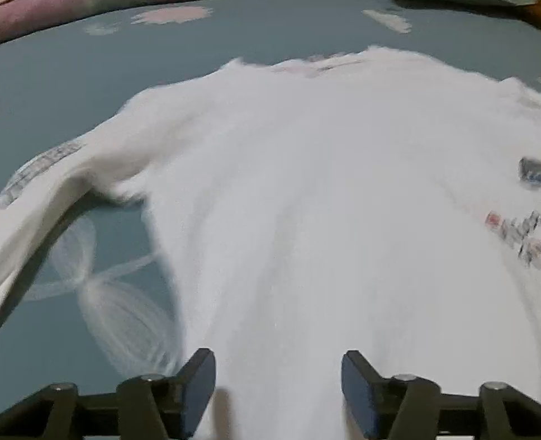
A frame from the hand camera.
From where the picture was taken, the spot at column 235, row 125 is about 0.36m away.
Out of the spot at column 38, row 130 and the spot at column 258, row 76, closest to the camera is the spot at column 38, row 130.
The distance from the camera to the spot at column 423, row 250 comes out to 0.25m.
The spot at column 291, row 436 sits 0.16m from the camera.
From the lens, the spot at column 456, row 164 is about 0.32m away.
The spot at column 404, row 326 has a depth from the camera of 0.20m.
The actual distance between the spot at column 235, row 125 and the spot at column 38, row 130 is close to 0.20m.
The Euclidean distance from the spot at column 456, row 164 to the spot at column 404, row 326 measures 0.18m.
